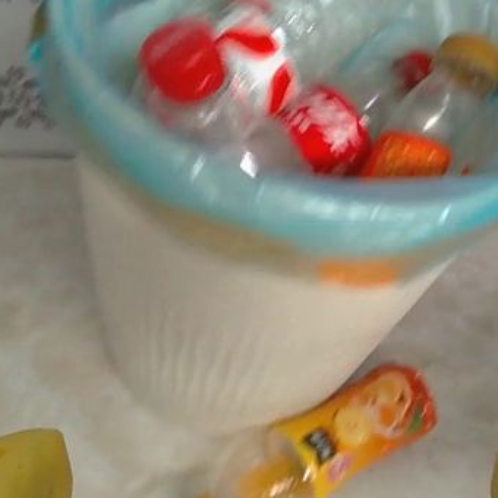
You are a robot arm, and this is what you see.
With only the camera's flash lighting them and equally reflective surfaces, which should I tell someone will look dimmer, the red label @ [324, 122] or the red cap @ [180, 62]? the red label
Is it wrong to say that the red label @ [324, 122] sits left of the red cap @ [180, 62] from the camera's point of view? yes
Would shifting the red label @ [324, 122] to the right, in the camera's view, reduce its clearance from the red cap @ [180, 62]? no
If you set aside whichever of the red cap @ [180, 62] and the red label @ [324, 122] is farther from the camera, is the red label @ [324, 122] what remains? no
